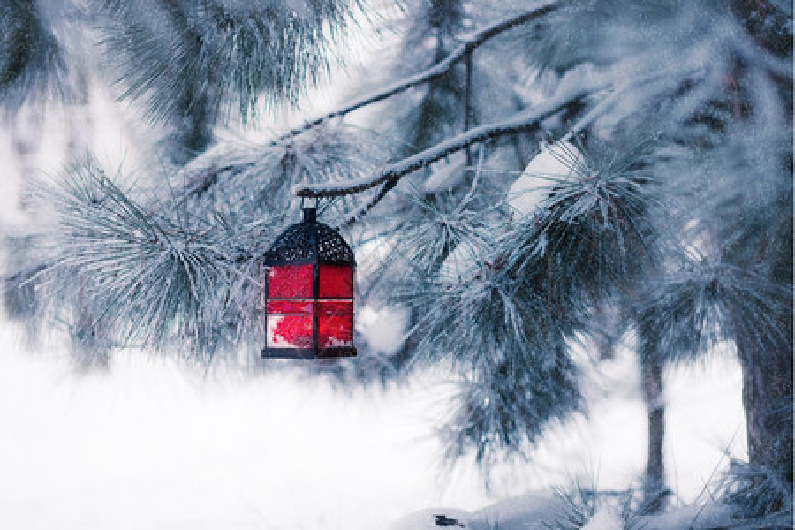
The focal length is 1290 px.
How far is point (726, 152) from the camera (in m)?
1.95
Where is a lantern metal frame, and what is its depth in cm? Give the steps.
Position in the image: (315, 255)
Endpoints: (308, 357), (310, 209)
Size in pixels = √((310 − 308)² + (357 − 209)²) = 148 px
Physical size ≈ 21.2 cm
Depth = focal length × physical size / size in pixels = 1290 × 21.2 / 148 = 184.8 cm
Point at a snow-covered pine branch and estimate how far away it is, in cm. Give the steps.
Position in the image: (456, 145)
Endpoints: (297, 195), (608, 85)
Size in pixels = √((608 − 297)² + (195 − 85)²) = 330 px
Physical size ≈ 54.2 cm
Depth = focal length × physical size / size in pixels = 1290 × 54.2 / 330 = 211.9 cm
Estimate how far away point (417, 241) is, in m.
2.12
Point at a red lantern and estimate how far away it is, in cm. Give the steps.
Position in the image: (310, 294)
Endpoints: (308, 357), (311, 209)
Size in pixels = √((311 − 308)² + (357 − 209)²) = 148 px
Physical size ≈ 21.1 cm
Depth = focal length × physical size / size in pixels = 1290 × 21.1 / 148 = 183.9 cm
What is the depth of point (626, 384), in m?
2.73
